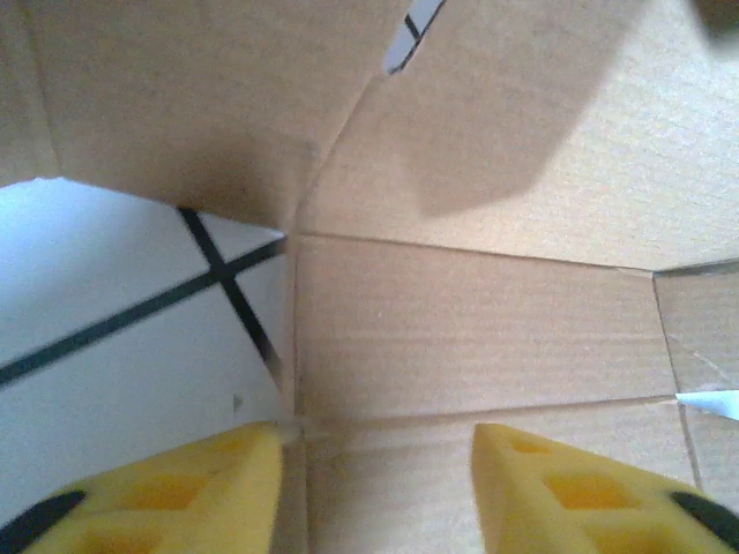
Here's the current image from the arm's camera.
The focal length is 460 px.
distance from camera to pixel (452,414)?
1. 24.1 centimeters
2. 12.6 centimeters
2

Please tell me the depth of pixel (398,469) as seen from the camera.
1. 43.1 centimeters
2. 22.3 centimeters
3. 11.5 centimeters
3

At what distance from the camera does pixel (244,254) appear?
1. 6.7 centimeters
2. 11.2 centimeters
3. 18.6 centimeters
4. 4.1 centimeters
2

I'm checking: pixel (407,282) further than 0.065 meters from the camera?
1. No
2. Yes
2

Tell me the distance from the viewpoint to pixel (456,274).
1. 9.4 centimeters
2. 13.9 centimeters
2

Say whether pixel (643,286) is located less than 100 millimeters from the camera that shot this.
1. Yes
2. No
2

